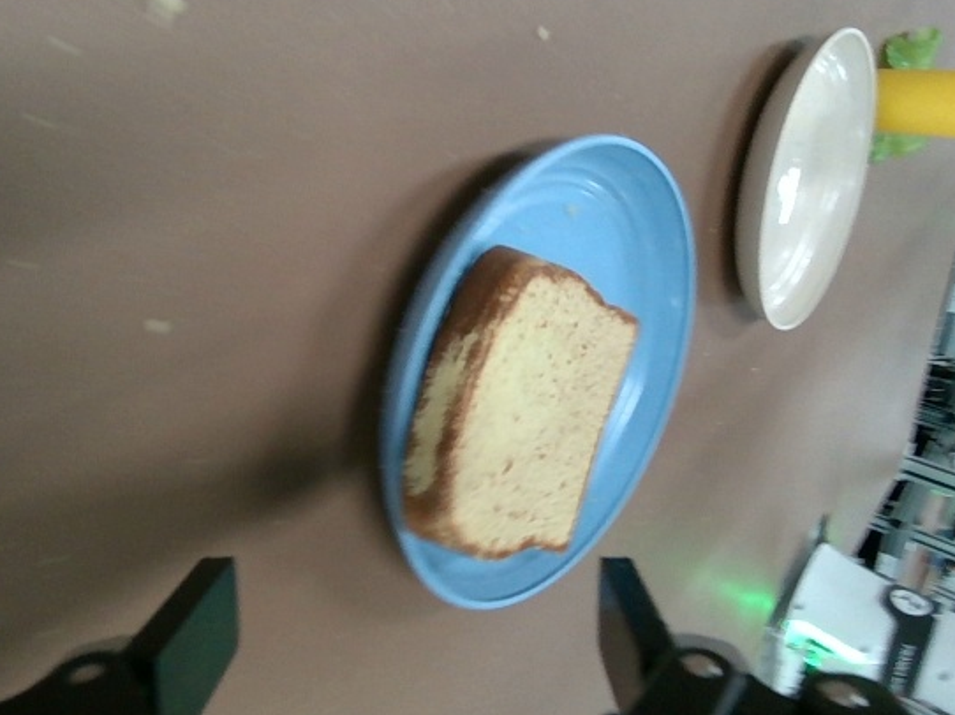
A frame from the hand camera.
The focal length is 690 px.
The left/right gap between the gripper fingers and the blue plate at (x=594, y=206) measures 0.07 m to the right.
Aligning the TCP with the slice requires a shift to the right.
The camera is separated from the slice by 0.23 m.
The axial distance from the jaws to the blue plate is 0.14 m.
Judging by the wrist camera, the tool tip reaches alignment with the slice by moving up.
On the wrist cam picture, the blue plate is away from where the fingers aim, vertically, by 0.10 m up.
